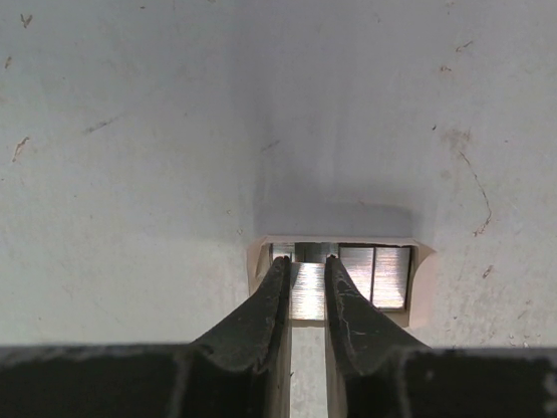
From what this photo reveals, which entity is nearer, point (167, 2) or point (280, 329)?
point (280, 329)

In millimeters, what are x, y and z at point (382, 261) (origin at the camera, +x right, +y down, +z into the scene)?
(38, 19, 154)

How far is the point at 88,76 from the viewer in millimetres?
149

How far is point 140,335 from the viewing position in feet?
0.592

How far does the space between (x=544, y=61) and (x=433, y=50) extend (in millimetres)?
36

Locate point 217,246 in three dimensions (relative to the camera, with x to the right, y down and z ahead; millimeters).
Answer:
(-23, 14, 164)

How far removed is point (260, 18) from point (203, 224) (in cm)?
7.3

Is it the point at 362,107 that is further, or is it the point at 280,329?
the point at 362,107

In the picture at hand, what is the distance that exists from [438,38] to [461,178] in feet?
0.154

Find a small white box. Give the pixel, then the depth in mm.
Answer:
(424,276), 154 mm

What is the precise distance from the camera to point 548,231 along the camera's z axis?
14.9cm

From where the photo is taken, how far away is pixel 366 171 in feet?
0.489

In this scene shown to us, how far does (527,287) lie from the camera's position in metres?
0.157

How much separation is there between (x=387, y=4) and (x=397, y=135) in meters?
0.041

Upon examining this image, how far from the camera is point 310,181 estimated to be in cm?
15.2

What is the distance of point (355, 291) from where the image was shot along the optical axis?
0.108 metres

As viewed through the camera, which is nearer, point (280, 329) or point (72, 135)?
point (280, 329)

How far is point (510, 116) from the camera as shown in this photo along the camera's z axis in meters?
0.138
